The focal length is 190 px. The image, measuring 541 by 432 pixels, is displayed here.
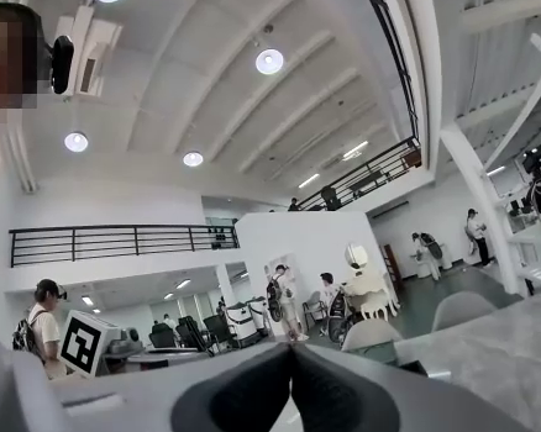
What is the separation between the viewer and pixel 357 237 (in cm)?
365.7

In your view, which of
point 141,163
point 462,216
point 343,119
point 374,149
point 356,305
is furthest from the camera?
point 374,149

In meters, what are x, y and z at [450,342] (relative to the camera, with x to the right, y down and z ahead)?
(0.662, 0.439, 0.397)

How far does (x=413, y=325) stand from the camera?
1980 millimetres

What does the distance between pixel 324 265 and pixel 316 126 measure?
17.642 feet

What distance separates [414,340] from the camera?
1.798 feet

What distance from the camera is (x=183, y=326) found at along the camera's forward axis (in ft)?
11.626

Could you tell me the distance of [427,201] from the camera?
4579 mm

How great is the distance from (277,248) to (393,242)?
3.717 metres

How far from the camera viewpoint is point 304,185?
9.712m

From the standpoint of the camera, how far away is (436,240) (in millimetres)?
4291

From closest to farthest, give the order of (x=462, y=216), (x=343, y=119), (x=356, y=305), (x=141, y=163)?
(x=356, y=305)
(x=462, y=216)
(x=141, y=163)
(x=343, y=119)

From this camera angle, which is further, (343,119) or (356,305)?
(343,119)

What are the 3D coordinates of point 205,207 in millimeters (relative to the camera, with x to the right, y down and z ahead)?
(-2454, -342, 7035)

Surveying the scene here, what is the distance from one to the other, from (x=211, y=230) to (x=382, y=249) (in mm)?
5417

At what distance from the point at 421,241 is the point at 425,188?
175.9cm

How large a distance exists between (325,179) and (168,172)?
6.789 meters

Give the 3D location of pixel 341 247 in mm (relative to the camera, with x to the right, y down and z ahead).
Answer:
(1560, 666, 3858)

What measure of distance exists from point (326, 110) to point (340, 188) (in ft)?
9.320

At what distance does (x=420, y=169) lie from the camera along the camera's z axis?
4087 millimetres

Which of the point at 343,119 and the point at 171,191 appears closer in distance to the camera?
the point at 171,191

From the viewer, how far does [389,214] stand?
532.4cm

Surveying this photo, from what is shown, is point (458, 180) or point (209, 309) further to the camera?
point (209, 309)
